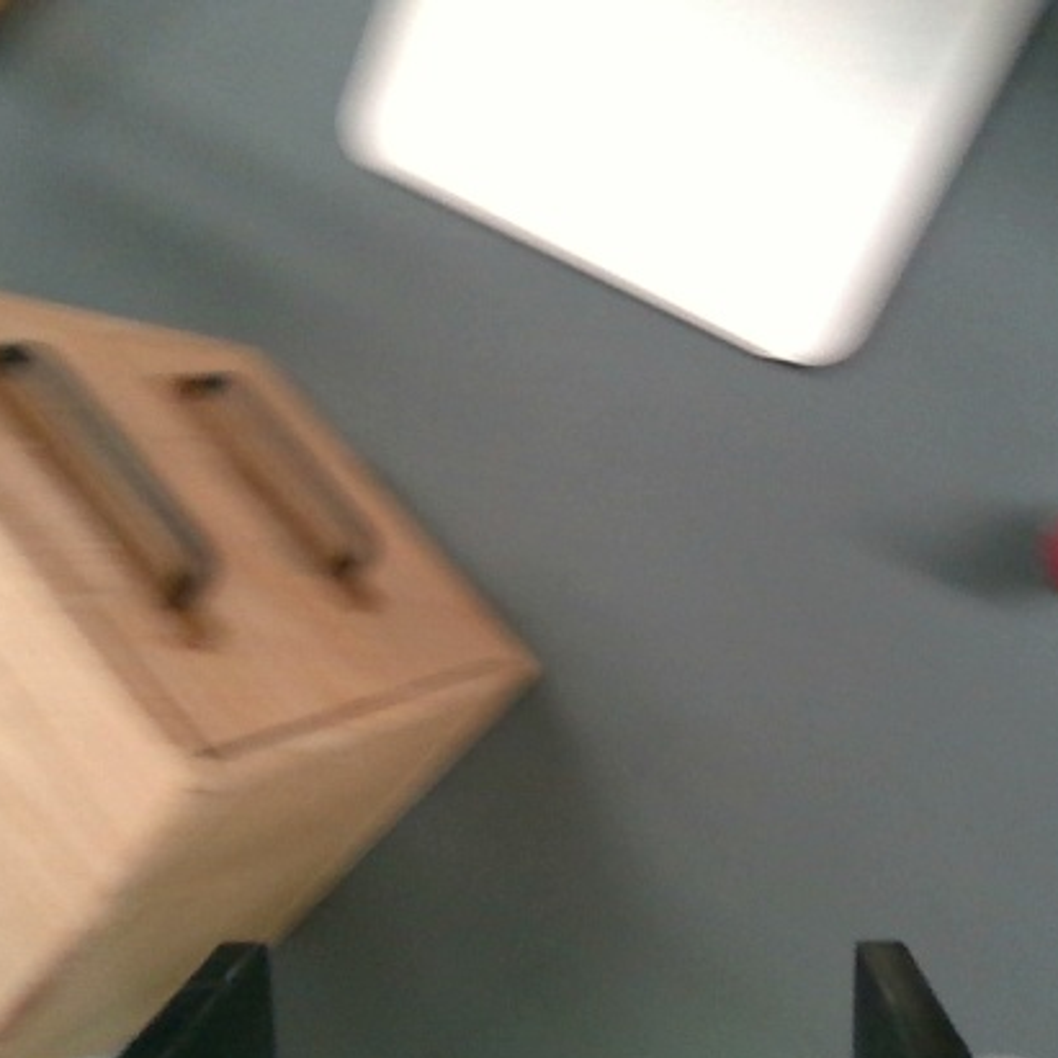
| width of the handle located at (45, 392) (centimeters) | 3.4 |
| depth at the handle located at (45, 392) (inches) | 18.7 |
